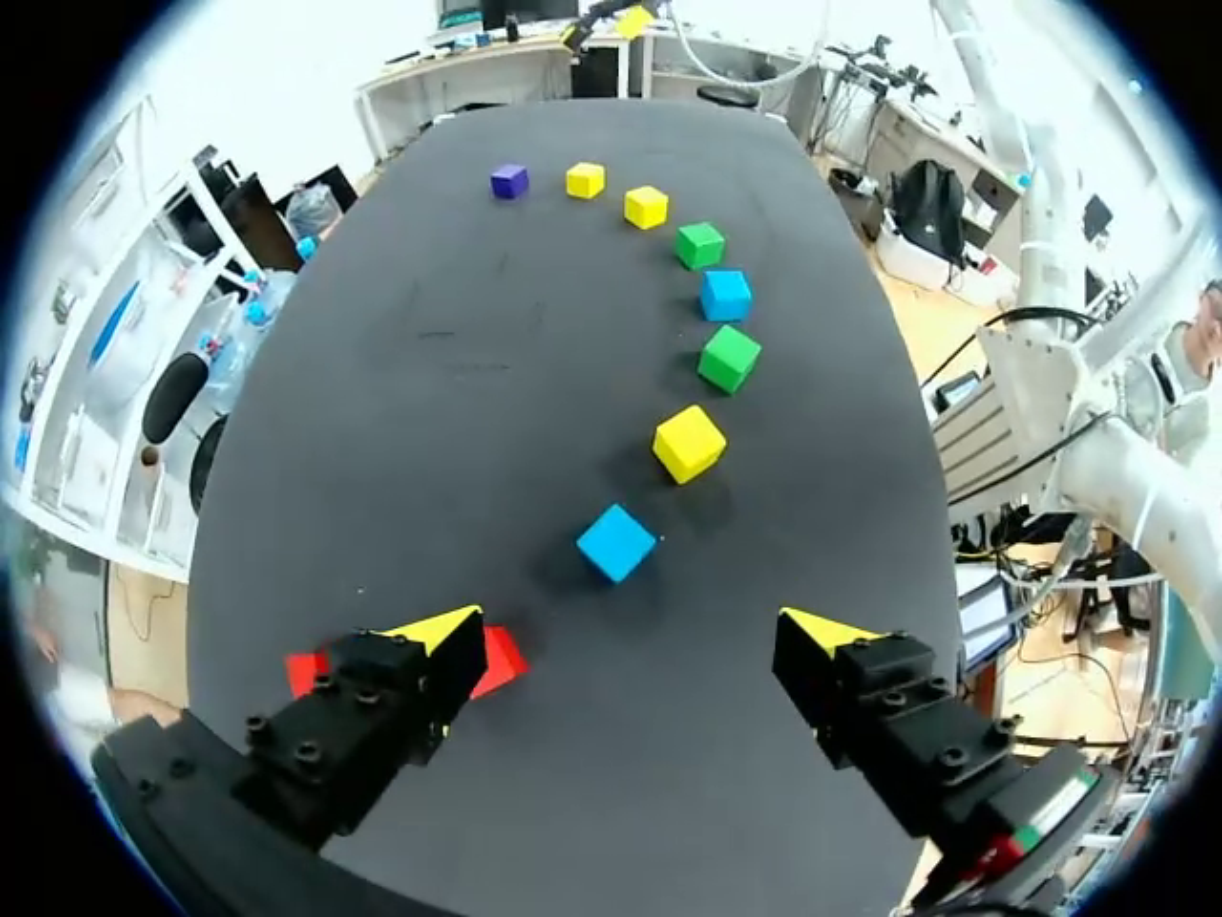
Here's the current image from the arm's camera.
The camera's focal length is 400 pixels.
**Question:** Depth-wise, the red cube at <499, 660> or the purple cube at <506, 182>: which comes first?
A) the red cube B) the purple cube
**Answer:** A)

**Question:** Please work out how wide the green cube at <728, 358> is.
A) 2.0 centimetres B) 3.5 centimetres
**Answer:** B)

